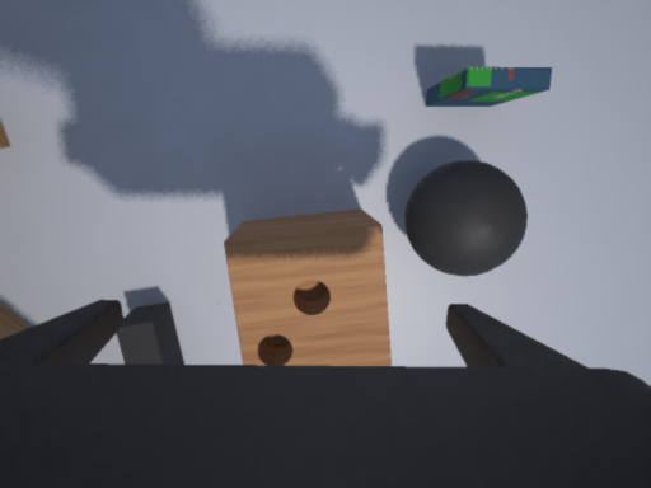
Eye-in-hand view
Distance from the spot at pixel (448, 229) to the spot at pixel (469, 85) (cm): 5.9
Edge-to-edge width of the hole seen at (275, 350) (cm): 1.6
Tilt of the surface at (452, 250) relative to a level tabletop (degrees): 38
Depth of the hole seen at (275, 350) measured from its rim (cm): 1.8
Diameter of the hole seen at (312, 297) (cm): 1.6
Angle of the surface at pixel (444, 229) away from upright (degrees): 52
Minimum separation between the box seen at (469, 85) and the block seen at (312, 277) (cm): 6.3
